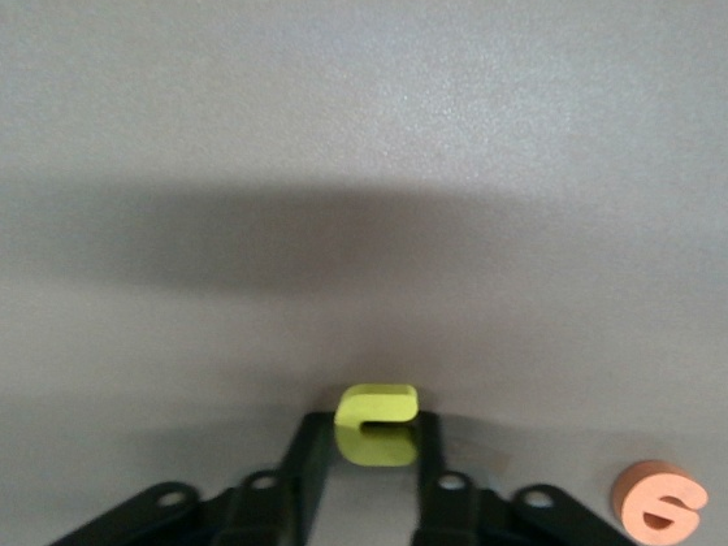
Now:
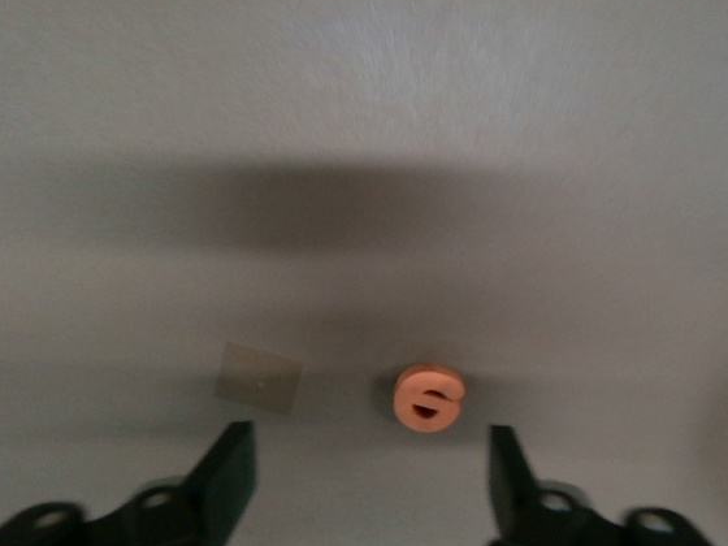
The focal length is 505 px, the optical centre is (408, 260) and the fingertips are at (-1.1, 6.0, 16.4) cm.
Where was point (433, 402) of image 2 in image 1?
[668, 510]
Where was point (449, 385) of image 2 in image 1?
[689, 490]
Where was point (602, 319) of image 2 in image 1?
out of view
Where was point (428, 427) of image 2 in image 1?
[659, 539]
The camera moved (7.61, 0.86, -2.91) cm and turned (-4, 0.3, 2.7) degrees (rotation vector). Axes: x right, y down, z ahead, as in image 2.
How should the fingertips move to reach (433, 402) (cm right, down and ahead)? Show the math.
Same point in image 1: (668, 510)
Lens distortion: small
Corrected for the turn = (668, 510) rotated by (4, -0.3, -2.7) degrees = (667, 455)
Shift in x = 667 - 433 = 234 px
Pixels from centre = 667 - 408 = 259 px
Depth = (focal length * move right - pixels from centre * move ahead) / shift = (505 * 7.61 - 259 * (-2.91)) / 234 = (3843.05 - (-753.69)) / 234 = 4596.74 / 234 = 19.6 cm
Right of the camera = (x - centre x) * depth / focal length = (433 - 408) * 19.6 / 505 = 1.0 cm
Down from the camera = (y - centre y) * depth / focal length = (402 - 260) * 19.6 / 505 = 5.5 cm
Offset = (right, down, depth) - fingertips = (1.0, 5.5, 19.6) - (-1.1, 6.0, 16.4) = (2.1, -0.5, 3.2) cm
Between the fingers? no
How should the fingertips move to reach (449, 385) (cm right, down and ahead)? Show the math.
Same point in image 1: (689, 490)
Lens distortion: small
Corrected for the turn = (689, 490) rotated by (4, -0.3, -2.7) degrees = (687, 435)
Shift in x = 687 - 449 = 238 px
Pixels from centre = 687 - 408 = 279 px
Depth = (focal length * move right - pixels from centre * move ahead) / shift = (505 * 7.61 - 279 * (-2.91)) / 238 = (3843.05 - (-811.89)) / 238 = 4654.94 / 238 = 19.6 cm
Right of the camera = (x - centre x) * depth / focal length = (449 - 408) * 19.6 / 505 = 1.6 cm
Down from the camera = (y - centre y) * depth / focal length = (385 - 260) * 19.6 / 505 = 4.9 cm
Offset = (right, down, depth) - fingertips = (1.6, 4.9, 19.6) - (-1.1, 6.0, 16.4) = (2.7, -1.1, 3.2) cm
Between the fingers? no
